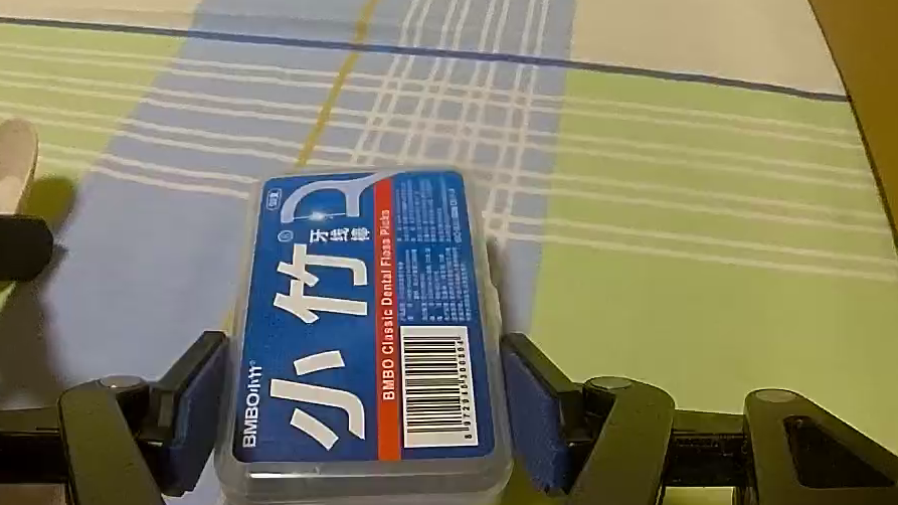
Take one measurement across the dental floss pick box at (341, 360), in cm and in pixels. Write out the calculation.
Physical span ≈ 4.6 cm
Endpoints: (233, 366), (499, 352)
Apparent span = √((499 - 233)² + (366 - 352)²) = 266 px
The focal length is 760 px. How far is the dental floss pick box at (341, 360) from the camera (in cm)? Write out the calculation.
Distance = focal length · physical span / apparent span = 760 · 4.6 / 266 = 13.1 cm
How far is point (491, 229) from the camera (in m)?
0.20
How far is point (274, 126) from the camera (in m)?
0.24
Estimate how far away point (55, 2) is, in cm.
30.9
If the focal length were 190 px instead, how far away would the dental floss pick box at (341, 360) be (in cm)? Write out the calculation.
Distance = focal length · physical span / apparent span = 190 · 4.6 / 266 = 3.3 cm
